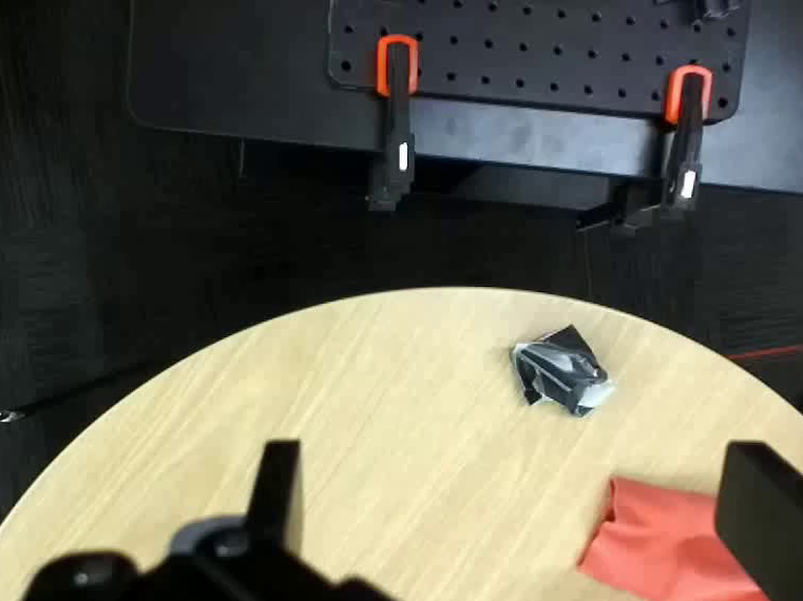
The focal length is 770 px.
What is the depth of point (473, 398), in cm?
64.0
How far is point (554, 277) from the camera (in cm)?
135.8
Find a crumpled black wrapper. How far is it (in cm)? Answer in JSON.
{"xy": [562, 371], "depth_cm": 61.0}
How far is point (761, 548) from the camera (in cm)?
14.2
